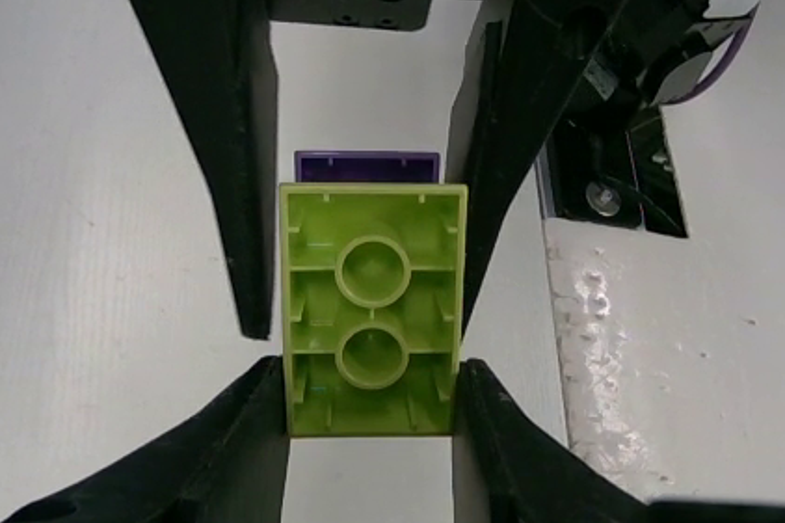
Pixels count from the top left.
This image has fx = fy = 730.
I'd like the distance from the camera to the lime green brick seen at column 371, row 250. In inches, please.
It's roughly 5.0 inches from the lens.

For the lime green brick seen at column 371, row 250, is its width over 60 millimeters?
No

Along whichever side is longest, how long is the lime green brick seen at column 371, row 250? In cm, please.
It's about 4.6 centimeters long.

